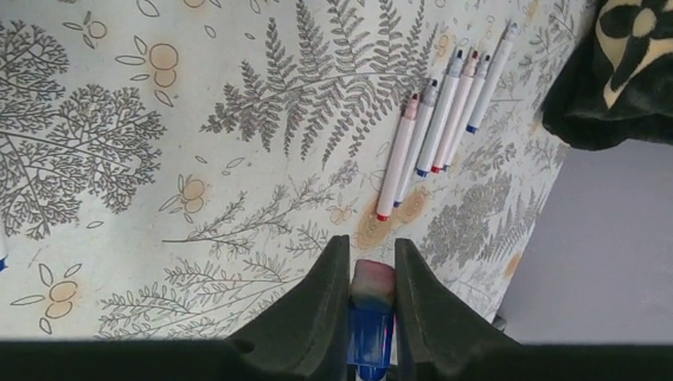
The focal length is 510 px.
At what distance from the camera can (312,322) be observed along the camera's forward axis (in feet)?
0.279

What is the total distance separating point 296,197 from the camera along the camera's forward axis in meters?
0.275

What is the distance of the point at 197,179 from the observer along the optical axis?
22.2cm

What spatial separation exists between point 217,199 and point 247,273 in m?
0.056

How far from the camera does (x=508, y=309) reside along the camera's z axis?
2.466ft

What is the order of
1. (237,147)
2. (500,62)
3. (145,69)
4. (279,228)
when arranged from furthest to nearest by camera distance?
(500,62) > (279,228) > (237,147) > (145,69)

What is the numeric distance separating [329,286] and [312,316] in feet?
0.052

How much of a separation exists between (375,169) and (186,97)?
5.66 inches

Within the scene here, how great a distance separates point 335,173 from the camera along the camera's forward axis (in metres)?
0.291

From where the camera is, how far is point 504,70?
0.386m

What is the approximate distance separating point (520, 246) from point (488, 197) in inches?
7.56

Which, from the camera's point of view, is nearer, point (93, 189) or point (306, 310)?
point (306, 310)

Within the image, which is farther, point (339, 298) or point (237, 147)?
point (237, 147)

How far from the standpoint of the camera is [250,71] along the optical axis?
8.55 inches

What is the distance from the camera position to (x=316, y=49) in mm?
238

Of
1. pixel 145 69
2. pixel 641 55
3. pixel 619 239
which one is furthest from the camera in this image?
pixel 619 239

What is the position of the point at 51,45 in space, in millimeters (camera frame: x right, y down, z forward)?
(-86, -44, 161)

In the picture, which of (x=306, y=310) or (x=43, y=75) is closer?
(x=306, y=310)

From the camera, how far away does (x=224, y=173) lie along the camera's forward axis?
231 millimetres

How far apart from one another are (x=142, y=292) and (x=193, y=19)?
118 mm

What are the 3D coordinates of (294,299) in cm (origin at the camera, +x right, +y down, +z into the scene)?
(-0.8, 2.0, 9.6)

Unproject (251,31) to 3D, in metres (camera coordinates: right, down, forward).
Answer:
(-0.034, -0.064, 0.208)
